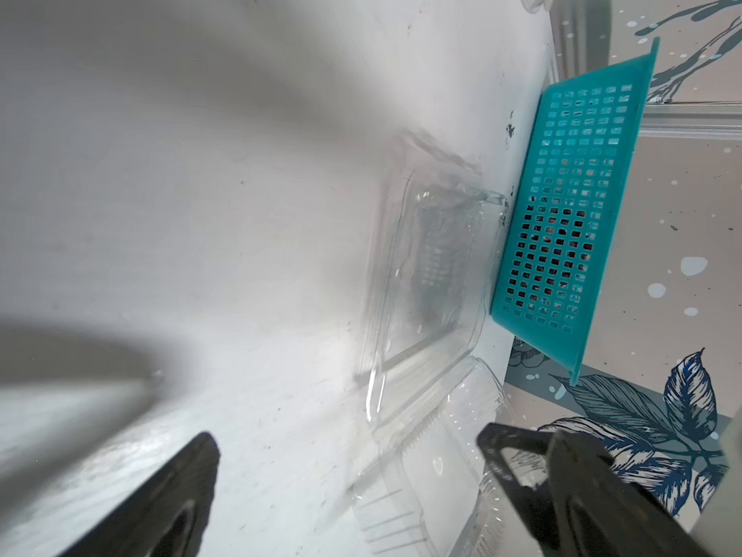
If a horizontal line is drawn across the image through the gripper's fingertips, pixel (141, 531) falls below it.
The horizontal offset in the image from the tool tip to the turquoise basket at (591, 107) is 232 millimetres to the right.
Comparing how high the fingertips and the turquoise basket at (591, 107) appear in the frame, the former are lower.
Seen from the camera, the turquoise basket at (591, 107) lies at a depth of 372 millimetres.
